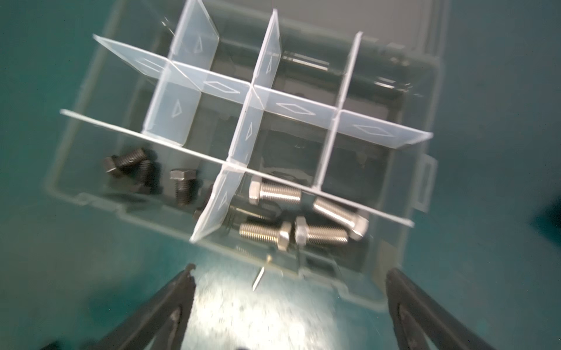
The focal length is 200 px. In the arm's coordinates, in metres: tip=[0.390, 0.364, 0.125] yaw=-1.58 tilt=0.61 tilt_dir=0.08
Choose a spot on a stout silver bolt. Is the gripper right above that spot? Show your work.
Stout silver bolt: pixel (261, 191)
Spot straight below the gripper: (293, 241)
Error right in the picture ≈ -0.029 m
Error up in the picture ≈ 0.044 m
Picture right, in the arm's axes = (cos(yaw), sin(yaw)) = (cos(-1.58), sin(-1.58)) = (-0.009, -1.000)
Picture up, in the arm's axes = (-sin(yaw), cos(yaw)) = (1.000, -0.009)
Move = error right × picture right + error up × picture up = -0.029 × (-0.009, -1.000) + 0.044 × (1.000, -0.009) = (0.044, 0.029) m
Goal = tip + move = (0.390, 0.364) + (0.044, 0.029) = (0.434, 0.393) m
Length of the move = √(0.044² + 0.029²) = 0.053 m
Lined up (within 0.02 m)? 0.053 ≥ 0.02, so no
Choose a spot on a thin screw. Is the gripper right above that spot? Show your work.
Thin screw: pixel (351, 220)
Spot straight below the gripper: (293, 241)
Error right in the picture ≈ 0.053 m
Error up in the picture ≈ 0.018 m
Picture right, in the arm's axes = (cos(yaw), sin(yaw)) = (cos(-1.58), sin(-1.58)) = (-0.009, -1.000)
Picture up, in the arm's axes = (-sin(yaw), cos(yaw)) = (1.000, -0.009)
Move = error right × picture right + error up × picture up = 0.053 × (-0.009, -1.000) + 0.018 × (1.000, -0.009) = (0.018, -0.053) m
Goal = tip + move = (0.390, 0.364) + (0.018, -0.053) = (0.408, 0.311) m
Length of the move = √(0.018² + (-0.053)²) = 0.056 m
Lined up (within 0.02 m)? 0.056 ≥ 0.02, so no
